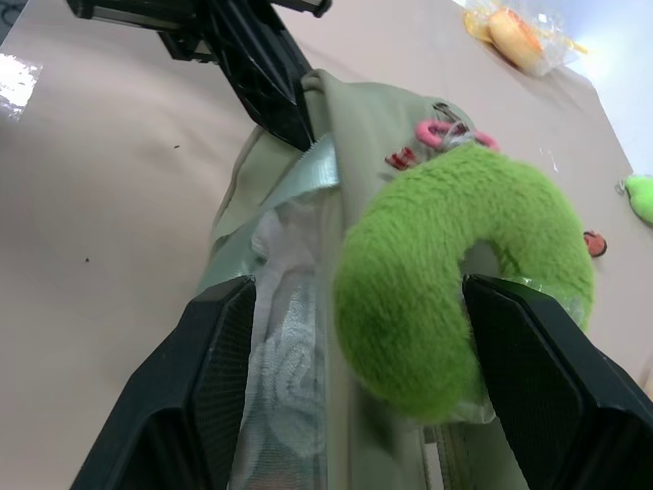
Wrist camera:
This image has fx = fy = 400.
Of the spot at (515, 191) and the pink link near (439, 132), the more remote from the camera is the pink link near (439, 132).
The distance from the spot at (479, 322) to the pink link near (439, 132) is 56 millimeters.
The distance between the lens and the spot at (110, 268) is 217 millimeters.
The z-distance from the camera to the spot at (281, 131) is 158 millimeters.
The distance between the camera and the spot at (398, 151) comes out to 114 millimeters.
